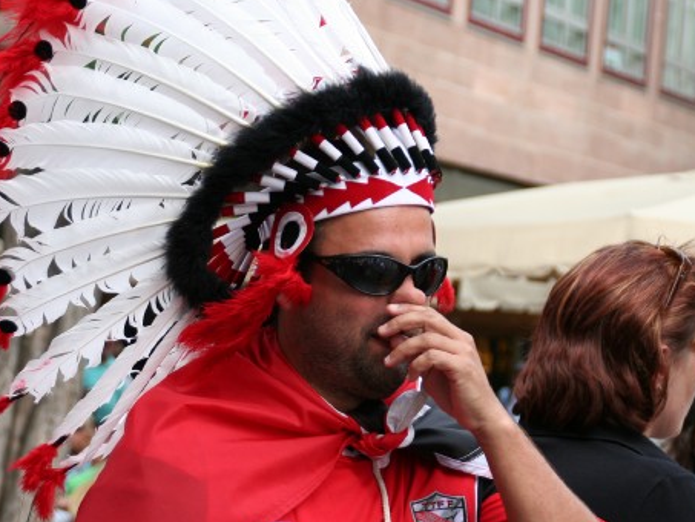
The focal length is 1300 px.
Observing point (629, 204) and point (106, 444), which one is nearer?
point (106, 444)

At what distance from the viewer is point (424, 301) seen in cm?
217

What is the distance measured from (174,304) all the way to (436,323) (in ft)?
1.96

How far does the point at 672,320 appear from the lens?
2.52 meters

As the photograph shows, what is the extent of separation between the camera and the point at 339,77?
2.34 m

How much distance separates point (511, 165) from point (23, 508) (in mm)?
11527

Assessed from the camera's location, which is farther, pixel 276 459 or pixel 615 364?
pixel 615 364

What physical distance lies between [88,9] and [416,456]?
98 cm

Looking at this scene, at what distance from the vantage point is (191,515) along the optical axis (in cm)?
200

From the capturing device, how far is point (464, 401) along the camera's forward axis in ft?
6.40

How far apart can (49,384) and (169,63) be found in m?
0.64

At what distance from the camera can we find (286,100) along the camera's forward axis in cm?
232

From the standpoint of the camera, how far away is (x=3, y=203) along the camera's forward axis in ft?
7.85

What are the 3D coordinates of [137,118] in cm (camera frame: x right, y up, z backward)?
(-39, 26, -238)

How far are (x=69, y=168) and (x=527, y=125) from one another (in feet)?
44.8

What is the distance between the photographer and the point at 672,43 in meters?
18.4

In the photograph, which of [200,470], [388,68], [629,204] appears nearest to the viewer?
[200,470]

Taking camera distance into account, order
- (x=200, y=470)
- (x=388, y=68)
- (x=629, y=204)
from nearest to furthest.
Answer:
1. (x=200, y=470)
2. (x=388, y=68)
3. (x=629, y=204)

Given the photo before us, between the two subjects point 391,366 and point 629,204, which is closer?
point 391,366

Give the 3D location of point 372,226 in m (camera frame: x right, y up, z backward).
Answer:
(0.04, 0.06, -2.22)

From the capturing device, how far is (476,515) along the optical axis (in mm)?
2152

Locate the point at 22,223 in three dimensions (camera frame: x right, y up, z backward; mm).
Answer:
(-595, 69, -2373)

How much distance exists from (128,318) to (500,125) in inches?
518
